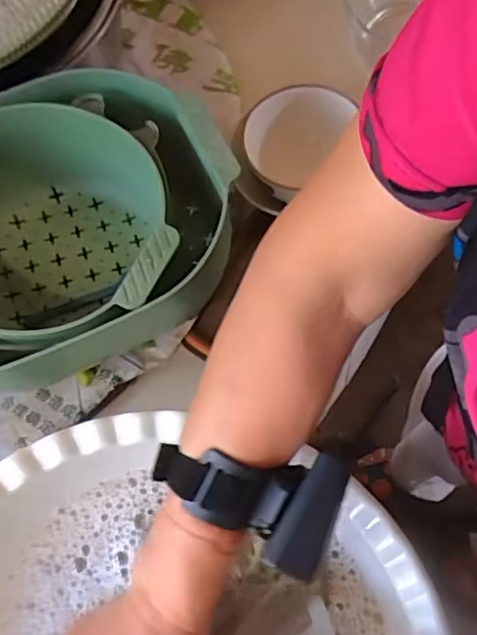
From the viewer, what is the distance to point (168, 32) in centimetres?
71.5

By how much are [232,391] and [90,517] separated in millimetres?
230

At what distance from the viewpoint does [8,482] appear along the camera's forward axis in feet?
1.408

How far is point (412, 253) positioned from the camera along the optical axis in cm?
26.0

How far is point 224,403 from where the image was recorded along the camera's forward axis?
0.997ft

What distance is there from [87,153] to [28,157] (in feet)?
0.196

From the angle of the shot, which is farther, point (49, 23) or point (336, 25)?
point (336, 25)

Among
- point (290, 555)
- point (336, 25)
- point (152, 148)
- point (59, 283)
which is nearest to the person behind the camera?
point (290, 555)

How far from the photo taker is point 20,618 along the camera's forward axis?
0.448 metres

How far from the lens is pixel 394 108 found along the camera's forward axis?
22.1 cm

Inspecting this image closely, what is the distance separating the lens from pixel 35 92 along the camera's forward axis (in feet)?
1.715

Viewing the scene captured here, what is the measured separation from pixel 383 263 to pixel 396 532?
20.3cm

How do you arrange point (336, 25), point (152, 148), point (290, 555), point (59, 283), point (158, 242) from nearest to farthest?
point (290, 555), point (158, 242), point (152, 148), point (59, 283), point (336, 25)

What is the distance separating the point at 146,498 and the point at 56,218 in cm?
27.8

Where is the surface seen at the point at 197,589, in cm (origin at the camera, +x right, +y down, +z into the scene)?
(-2.1, 14.2, 30.1)

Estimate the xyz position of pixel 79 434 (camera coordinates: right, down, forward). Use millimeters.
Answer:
(-110, 84, 431)

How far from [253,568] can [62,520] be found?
0.524 ft

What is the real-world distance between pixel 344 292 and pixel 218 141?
238 millimetres

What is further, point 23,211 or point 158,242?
point 23,211

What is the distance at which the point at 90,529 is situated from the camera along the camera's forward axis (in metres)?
0.463

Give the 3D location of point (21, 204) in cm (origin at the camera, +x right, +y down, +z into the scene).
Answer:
(-19.6, -10.2, 58.5)

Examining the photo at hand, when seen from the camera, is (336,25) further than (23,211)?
Yes

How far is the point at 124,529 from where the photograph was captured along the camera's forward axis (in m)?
0.461
